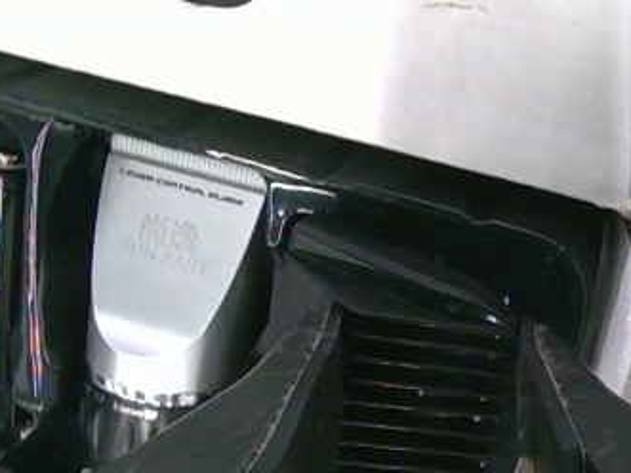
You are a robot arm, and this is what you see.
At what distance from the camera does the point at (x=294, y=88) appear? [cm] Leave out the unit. 15.3
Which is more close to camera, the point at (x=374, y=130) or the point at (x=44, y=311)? point at (x=374, y=130)
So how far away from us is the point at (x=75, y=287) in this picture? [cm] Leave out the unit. 20.3
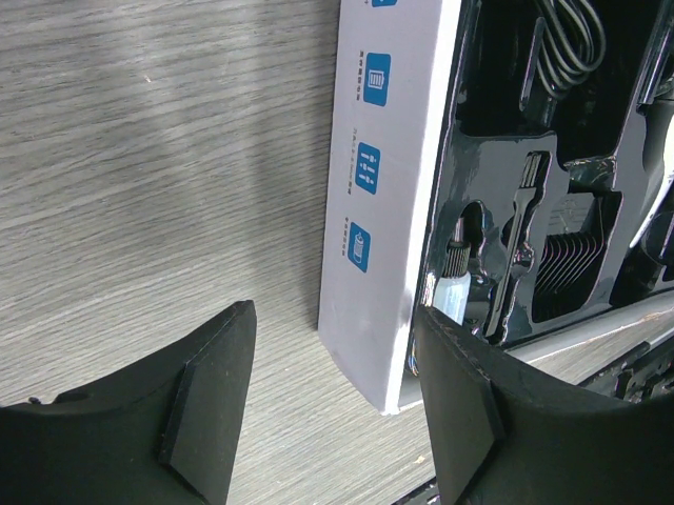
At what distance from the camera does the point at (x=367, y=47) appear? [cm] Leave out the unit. 15.0
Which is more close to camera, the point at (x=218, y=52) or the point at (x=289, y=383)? point at (x=218, y=52)
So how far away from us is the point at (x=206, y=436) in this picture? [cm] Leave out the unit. 9.5
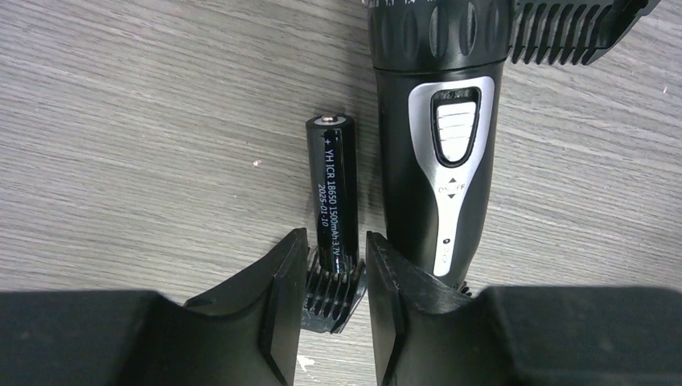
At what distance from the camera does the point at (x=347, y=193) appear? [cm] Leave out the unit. 13.2
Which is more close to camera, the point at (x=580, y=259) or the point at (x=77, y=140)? point at (x=77, y=140)
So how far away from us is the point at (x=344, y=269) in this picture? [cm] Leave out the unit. 15.0
